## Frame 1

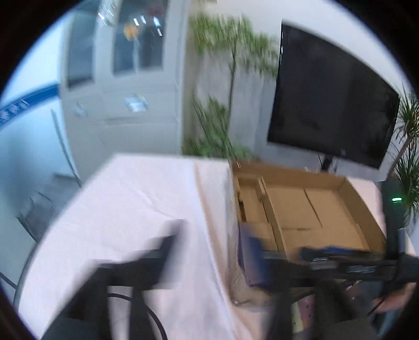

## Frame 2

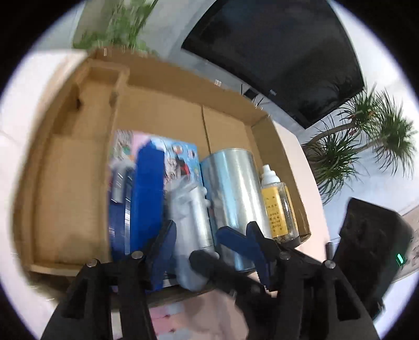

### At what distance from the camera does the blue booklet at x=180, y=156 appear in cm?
23 cm.

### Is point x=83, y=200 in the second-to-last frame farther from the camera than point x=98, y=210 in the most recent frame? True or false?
True.

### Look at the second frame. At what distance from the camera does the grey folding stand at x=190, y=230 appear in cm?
16 cm.

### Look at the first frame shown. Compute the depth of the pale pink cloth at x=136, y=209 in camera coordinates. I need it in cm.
39 cm.

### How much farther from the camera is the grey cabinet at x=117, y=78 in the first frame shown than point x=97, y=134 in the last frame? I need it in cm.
41 cm.

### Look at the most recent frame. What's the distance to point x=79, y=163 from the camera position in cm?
13 cm.

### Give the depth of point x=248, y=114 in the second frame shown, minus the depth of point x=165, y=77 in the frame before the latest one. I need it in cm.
-15 cm.

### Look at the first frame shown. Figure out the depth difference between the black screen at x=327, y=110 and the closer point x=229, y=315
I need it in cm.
46 cm.

